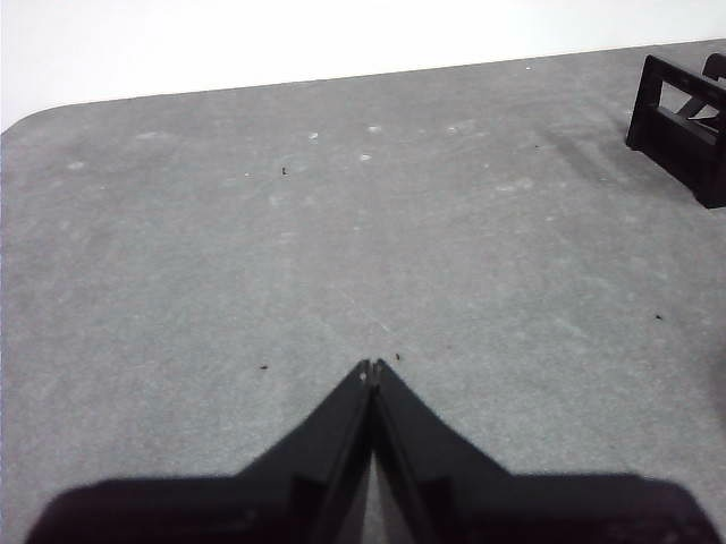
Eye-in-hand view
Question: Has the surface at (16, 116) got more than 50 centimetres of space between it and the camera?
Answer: yes

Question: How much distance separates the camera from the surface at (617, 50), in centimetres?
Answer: around 70.3 centimetres

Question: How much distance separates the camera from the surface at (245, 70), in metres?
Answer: around 0.683 metres

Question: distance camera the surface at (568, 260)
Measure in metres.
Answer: around 0.337 metres

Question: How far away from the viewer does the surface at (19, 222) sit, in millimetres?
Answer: around 429 millimetres

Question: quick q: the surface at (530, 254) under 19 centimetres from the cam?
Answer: no

